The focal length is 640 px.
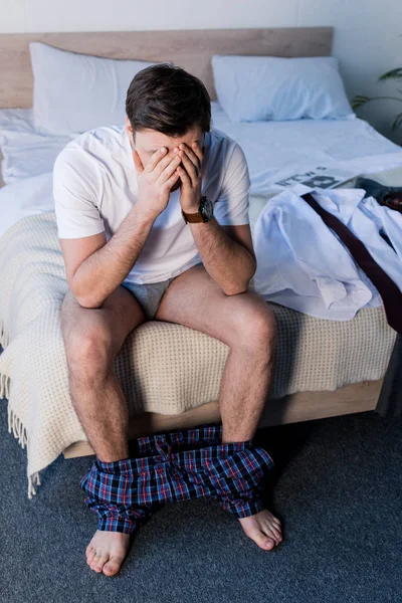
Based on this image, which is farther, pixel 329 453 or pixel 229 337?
pixel 329 453

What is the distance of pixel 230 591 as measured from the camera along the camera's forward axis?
1360 mm

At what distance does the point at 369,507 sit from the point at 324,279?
1.88ft

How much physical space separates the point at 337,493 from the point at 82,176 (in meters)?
0.99

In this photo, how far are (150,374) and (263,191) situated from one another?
0.96 meters

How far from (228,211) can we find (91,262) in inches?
14.1

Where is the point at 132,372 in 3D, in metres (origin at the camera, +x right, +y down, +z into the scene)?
(-0.16, 0.16, 1.45)

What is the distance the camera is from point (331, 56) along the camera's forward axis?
10.8 ft

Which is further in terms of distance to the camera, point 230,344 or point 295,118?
point 295,118

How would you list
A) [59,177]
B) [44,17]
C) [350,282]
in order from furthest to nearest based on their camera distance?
[44,17] > [350,282] > [59,177]

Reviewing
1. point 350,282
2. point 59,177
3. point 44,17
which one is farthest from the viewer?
point 44,17

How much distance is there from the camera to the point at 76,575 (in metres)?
1.39

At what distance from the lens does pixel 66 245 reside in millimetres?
1374

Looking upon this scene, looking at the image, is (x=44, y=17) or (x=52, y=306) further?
(x=44, y=17)

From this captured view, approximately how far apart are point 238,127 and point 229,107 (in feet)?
0.55

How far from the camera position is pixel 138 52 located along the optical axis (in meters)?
2.98

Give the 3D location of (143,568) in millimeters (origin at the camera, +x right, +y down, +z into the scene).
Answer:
(-127, 585, 1403)

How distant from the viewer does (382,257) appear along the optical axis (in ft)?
5.65

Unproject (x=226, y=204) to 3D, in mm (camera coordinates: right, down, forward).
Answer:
(60, -228, 1502)

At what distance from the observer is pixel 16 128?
8.90ft

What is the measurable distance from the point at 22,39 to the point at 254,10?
1.13m

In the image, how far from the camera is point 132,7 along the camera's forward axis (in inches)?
115

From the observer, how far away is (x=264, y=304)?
4.82 feet
